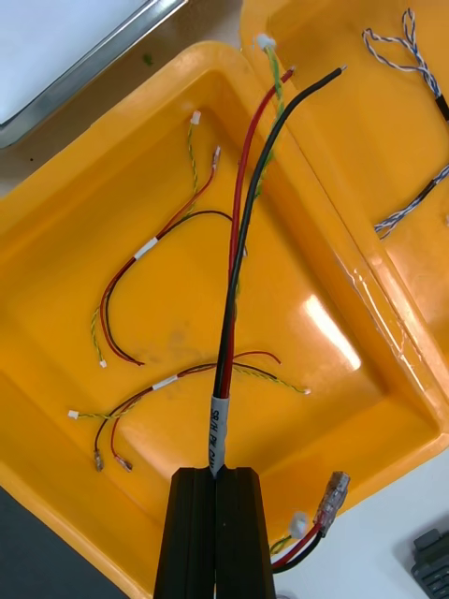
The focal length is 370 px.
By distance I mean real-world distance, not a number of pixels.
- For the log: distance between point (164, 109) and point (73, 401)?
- 24.8 cm.
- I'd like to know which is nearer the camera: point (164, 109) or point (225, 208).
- Point (164, 109).
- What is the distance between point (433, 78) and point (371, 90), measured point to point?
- 4.7 cm.
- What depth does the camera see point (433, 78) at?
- 27.5 cm.
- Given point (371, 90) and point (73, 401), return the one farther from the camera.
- Point (73, 401).
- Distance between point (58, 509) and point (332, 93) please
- 38.0 cm.
